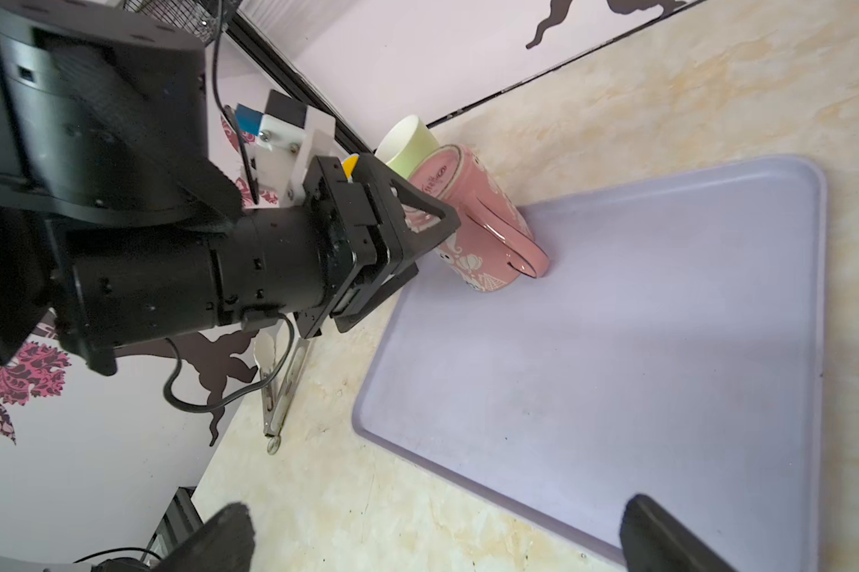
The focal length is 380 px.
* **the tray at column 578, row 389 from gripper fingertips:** 0.226 metres
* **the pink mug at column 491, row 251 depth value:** 0.360 metres
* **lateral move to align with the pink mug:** Right 0.048 metres
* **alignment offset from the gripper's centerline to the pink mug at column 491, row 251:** Right 0.048 metres; down 0.032 metres
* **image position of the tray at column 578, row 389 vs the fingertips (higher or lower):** Higher
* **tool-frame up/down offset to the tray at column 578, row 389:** Down 0.098 metres
